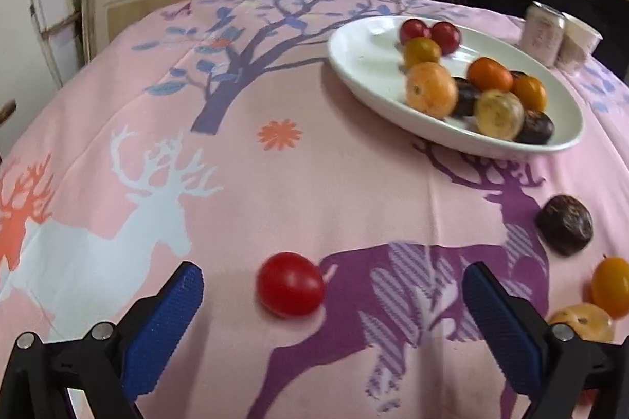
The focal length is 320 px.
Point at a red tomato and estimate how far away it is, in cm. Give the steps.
Position in the image: (291, 291)
Endpoints: (255, 285), (325, 285)
Span in the image = 325 − 255 = 70 px
Physical span ≈ 3.0 cm
Depth = focal length × physical span / span in the image = 320 × 3.0 / 70 = 13.7 cm
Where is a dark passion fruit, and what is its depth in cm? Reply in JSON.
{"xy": [565, 224], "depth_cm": 15.7}
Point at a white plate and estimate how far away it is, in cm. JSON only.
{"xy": [372, 65], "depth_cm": 30.3}
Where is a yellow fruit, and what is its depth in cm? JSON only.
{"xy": [583, 322], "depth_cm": 10.5}
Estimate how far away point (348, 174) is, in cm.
20.5
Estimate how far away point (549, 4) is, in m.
0.867
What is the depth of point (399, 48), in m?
0.336
